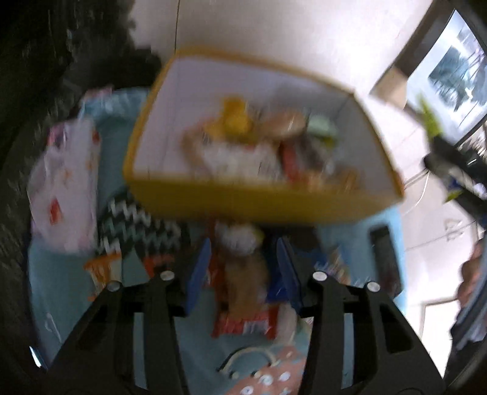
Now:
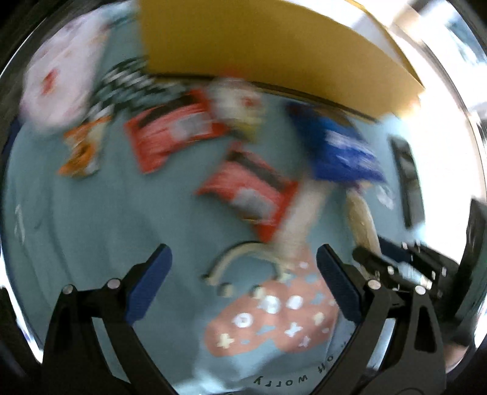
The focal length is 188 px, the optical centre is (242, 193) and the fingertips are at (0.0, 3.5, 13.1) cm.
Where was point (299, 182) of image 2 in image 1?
[281, 304]
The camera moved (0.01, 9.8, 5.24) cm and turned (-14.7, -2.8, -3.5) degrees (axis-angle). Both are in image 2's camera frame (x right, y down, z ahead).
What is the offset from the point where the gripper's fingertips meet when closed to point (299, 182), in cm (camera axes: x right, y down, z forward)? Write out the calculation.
In image 1: (281, 304)
Lens distortion: too large to triangulate
Depth: about 16.1 cm
Right of the camera = (x - centre x) * depth / focal length = (299 - 242) * 16.1 / 188 = 4.9 cm
Down from the camera = (y - centre y) * depth / focal length = (182 - 193) * 16.1 / 188 = -0.9 cm
Offset = (right, down, depth) - fingertips = (4.9, -0.9, 16.1) - (0.0, 3.5, 13.1) = (4.9, -4.4, 3.0) cm
Between the fingers? no
